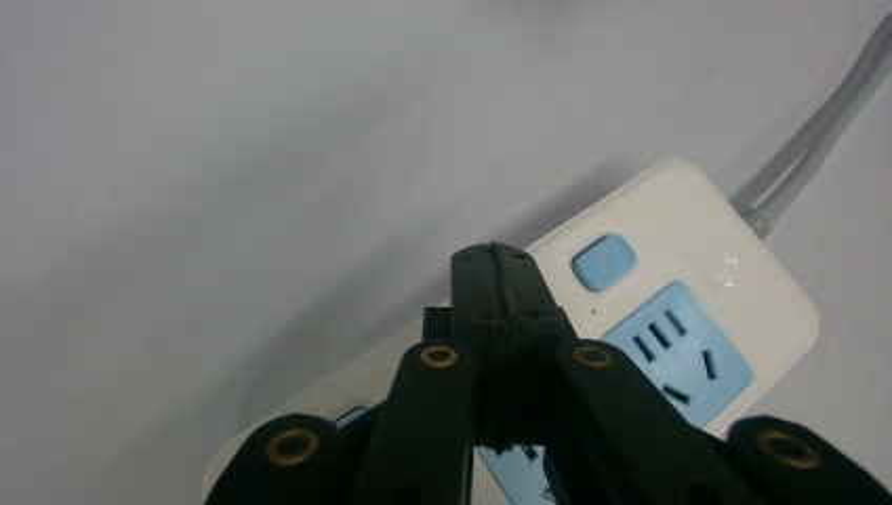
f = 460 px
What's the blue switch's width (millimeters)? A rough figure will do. 12 millimetres
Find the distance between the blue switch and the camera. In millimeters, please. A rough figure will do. 130 millimetres
